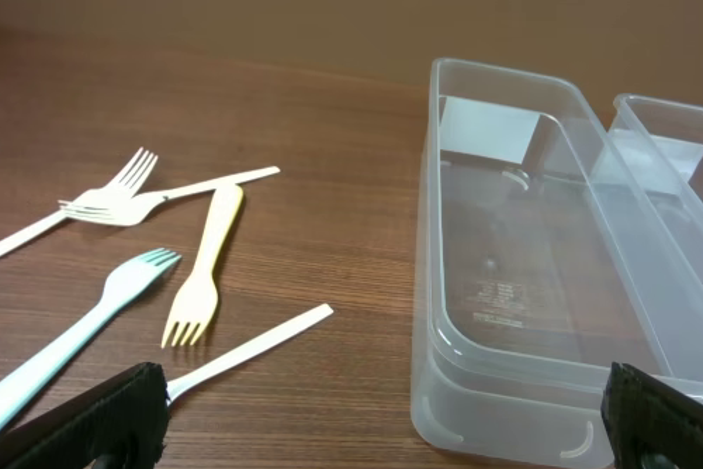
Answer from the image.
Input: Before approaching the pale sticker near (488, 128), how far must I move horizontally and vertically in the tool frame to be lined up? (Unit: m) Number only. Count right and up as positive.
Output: [0.097, -0.039]
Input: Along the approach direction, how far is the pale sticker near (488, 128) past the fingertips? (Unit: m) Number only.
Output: 0.364
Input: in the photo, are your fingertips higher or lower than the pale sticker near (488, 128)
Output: lower
